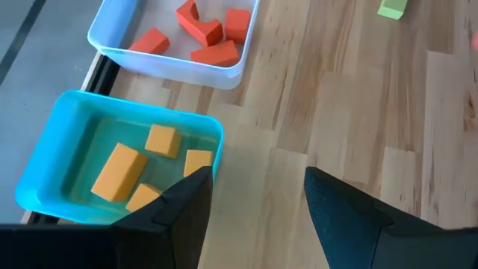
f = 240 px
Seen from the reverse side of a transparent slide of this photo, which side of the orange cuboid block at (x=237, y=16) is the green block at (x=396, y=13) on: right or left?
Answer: left
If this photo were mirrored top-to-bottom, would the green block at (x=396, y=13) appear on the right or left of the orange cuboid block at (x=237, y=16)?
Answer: right
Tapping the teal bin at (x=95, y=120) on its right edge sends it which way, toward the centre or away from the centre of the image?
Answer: away from the centre
